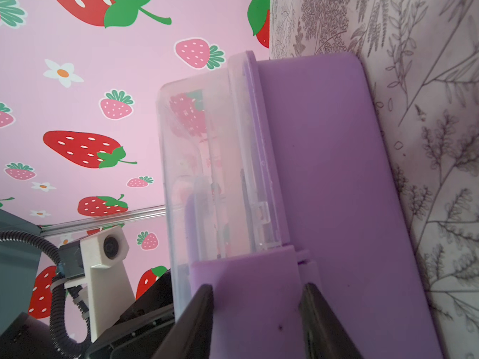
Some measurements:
Current distance from fingertips to the lilac latch at pixel column 245, row 279? Answer in a sentence. The fingertips are 0.008 m from the lilac latch at pixel column 245, row 279.
